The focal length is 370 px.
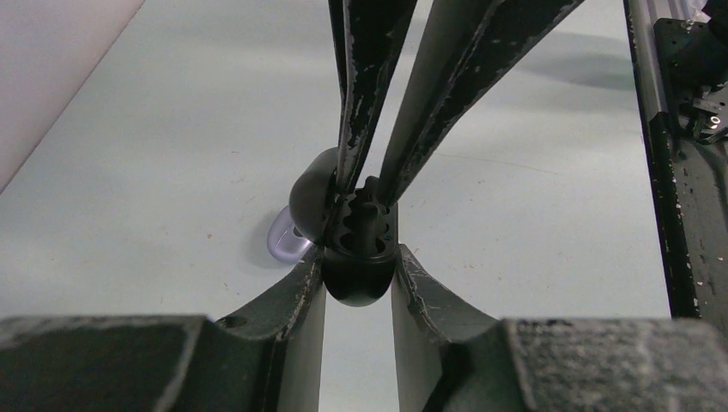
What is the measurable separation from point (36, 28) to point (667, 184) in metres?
0.737

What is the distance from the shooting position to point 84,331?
0.033 m

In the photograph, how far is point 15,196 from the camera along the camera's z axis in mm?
406

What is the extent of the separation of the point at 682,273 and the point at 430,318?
1.356 feet

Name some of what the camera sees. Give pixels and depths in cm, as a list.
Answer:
- lavender case (283, 242): 35.2 cm
- open black case (355, 288): 11.6 cm

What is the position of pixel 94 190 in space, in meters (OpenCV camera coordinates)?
(-0.302, -0.017, 0.407)

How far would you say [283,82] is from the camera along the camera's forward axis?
18.71 inches

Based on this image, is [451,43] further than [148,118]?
No

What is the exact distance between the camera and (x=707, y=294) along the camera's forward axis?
1.140 feet

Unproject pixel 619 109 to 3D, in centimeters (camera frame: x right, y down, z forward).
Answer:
(31.3, -12.0, 45.4)

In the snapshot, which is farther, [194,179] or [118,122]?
[118,122]

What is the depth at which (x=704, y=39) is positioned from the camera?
1.391ft

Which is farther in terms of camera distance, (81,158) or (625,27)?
(625,27)

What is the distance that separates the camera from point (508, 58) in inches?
3.03

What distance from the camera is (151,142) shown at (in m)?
0.437

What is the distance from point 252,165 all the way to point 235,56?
0.598 ft

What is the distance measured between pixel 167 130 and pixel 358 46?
44.2cm

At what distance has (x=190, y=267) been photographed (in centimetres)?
36.6
